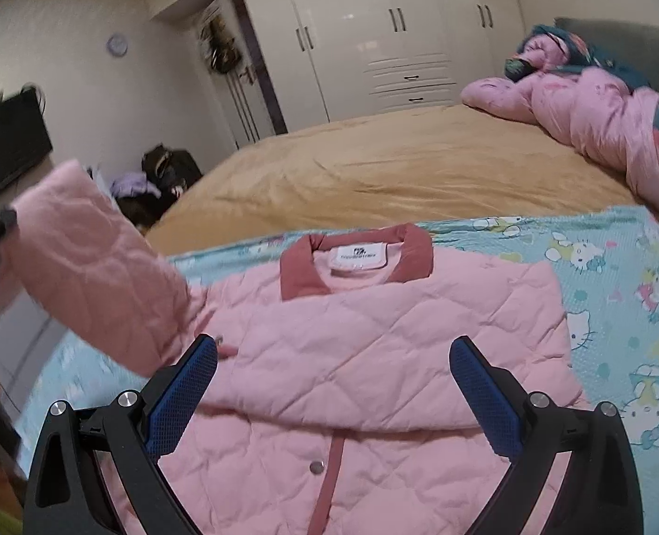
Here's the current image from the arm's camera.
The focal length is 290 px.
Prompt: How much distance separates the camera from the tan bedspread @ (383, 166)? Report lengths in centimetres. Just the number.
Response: 76.9

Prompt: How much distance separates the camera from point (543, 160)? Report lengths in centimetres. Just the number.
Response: 60.7

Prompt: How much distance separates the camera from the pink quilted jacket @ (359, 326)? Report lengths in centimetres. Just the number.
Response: 29.5

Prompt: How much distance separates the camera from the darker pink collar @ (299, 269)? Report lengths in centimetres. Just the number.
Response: 42.5

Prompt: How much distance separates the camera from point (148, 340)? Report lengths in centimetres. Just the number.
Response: 31.2

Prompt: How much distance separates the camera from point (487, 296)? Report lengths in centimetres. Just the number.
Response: 27.6

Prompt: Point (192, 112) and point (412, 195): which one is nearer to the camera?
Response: point (412, 195)

